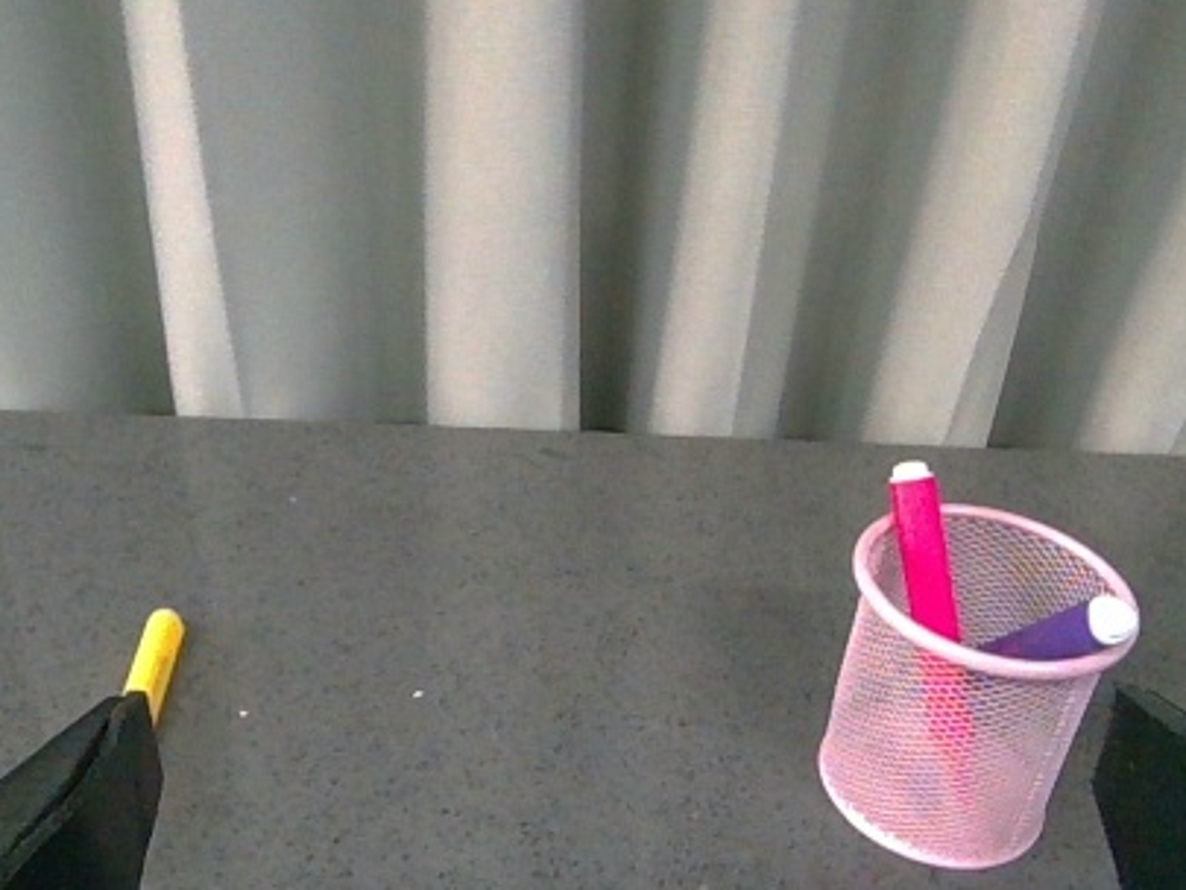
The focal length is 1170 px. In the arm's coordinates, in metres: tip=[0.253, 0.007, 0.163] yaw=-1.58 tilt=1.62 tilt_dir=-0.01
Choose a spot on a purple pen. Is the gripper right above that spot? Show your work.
Purple pen: pixel (1102, 622)
Spot straight below the gripper: below the picture
Error right in the picture ≈ 0.185 m
Error up in the picture ≈ 0.231 m
Picture right, in the arm's axes = (cos(yaw), sin(yaw)) = (cos(-1.58), sin(-1.58)) = (-0.009, -1.000)
Picture up, in the arm's axes = (-sin(yaw), cos(yaw)) = (1.000, -0.009)
Move = error right × picture right + error up × picture up = 0.185 × (-0.009, -1.000) + 0.231 × (1.000, -0.009) = (0.229, -0.187) m
Goal = tip + move = (0.253, 0.007) + (0.229, -0.187) = (0.482, -0.180) m
Length of the move = √(0.229² + (-0.187)²) = 0.296 m
Lined up (within 0.02 m)? 0.296 ≥ 0.02, so no
